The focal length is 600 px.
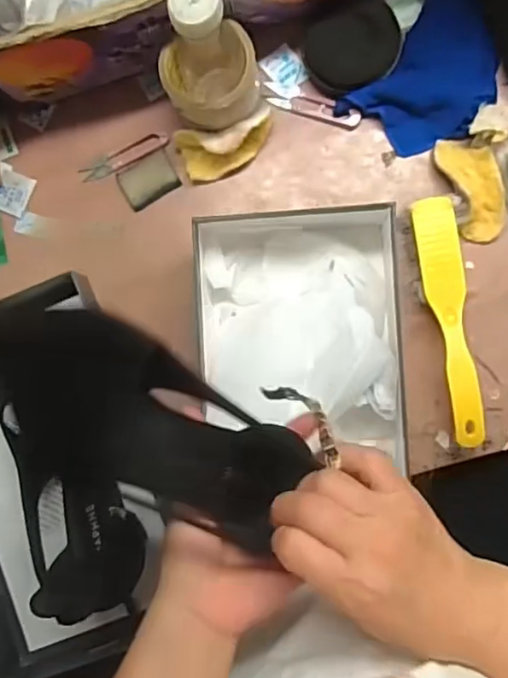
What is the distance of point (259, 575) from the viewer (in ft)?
1.221

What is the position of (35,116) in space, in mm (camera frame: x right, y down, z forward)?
(-242, -246, 634)

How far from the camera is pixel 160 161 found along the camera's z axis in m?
0.614

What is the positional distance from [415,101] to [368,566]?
1.470 feet

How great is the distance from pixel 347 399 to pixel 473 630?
21.0cm

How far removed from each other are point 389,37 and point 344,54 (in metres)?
0.044

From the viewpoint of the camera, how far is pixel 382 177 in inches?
23.56

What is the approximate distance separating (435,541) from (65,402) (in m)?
0.313

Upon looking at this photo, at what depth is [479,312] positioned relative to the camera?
58.8cm

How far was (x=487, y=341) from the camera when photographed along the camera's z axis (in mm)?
586

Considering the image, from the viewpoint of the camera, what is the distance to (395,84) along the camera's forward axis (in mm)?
581

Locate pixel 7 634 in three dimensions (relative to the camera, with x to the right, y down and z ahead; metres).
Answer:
(-0.219, 0.259, 0.525)

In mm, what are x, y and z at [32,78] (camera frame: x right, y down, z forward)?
(-219, -258, 566)

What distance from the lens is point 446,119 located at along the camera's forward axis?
0.578 m

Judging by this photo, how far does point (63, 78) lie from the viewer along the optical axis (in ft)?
1.906

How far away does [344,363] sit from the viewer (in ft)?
1.668
